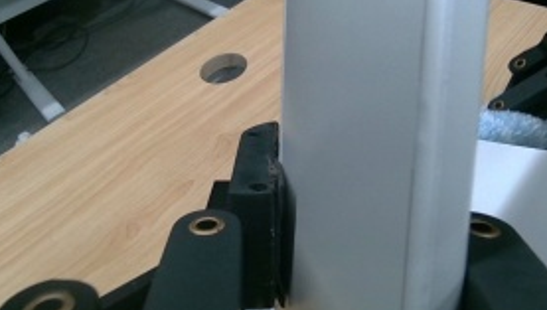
Tell me if the surface at x=141, y=212 is farther away than the surface at x=336, y=141. Answer: yep
Looking at this photo, what's the depth of the surface at x=528, y=129? Use a full sentence. Answer: The surface at x=528, y=129 lies at roughly 177mm from the camera.
What is the distance between the camera and the surface at x=532, y=131? Use a full sentence. Answer: The range from the camera to the surface at x=532, y=131 is 177mm.
Of the surface at x=358, y=295 and the surface at x=93, y=16, which one is farther from the camera? Use a full sentence. Answer: Of the pair the surface at x=93, y=16 and the surface at x=358, y=295, the one farther out is the surface at x=93, y=16.
Check: the surface at x=307, y=139 nearer than 200mm to camera? Answer: yep
